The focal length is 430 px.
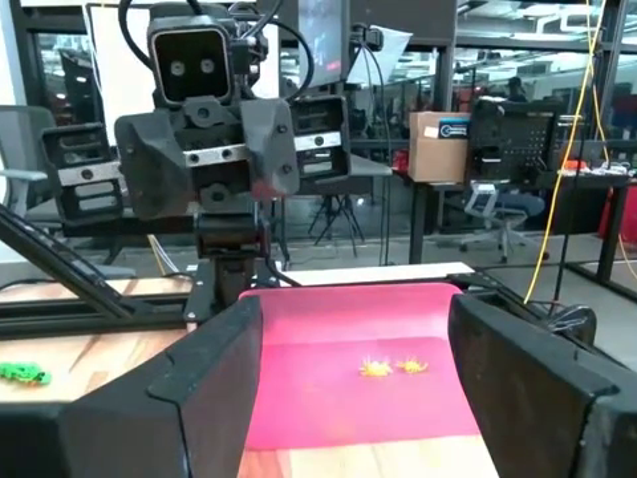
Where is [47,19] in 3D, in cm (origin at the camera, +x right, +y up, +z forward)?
(-190.0, 153.7, 299.4)

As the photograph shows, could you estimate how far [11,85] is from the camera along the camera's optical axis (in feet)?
9.677

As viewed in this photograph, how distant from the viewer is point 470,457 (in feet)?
1.119

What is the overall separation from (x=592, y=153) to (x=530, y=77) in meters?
1.294

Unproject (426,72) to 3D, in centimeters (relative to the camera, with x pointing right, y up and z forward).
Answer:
(86.1, 132.8, 341.4)

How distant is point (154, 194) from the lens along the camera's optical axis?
0.241 m

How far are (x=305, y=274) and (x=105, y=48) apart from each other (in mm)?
2631

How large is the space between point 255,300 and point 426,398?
357mm

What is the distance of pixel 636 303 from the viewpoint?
8.596ft

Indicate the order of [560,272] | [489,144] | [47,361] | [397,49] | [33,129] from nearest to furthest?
1. [47,361]
2. [489,144]
3. [33,129]
4. [560,272]
5. [397,49]

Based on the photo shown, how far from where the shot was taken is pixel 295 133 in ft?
0.942

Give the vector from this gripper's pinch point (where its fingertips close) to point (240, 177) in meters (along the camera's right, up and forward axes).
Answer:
(-0.061, 0.058, 0.169)

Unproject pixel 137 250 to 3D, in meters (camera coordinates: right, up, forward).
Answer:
(-1.362, -0.084, 3.239)

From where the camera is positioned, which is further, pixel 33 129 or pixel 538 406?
pixel 33 129

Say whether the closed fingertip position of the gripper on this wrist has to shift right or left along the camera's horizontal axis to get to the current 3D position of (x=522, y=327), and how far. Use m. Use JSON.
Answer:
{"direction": "right", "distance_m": 0.029}

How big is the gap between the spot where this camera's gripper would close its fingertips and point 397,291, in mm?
414

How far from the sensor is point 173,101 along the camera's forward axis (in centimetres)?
27.5

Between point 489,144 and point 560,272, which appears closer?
point 489,144

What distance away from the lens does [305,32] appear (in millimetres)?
1196

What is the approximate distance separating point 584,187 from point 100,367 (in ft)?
8.618

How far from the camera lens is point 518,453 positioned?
75mm

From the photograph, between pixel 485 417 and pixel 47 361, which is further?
pixel 47 361

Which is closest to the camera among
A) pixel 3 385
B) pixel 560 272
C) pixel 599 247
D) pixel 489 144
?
pixel 3 385

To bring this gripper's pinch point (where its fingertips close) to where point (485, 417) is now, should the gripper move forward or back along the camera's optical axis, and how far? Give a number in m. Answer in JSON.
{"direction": "back", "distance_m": 0.022}

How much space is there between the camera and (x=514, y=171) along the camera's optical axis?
85.08 inches

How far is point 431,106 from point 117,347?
3.416 metres

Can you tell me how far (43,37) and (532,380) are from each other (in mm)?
3882
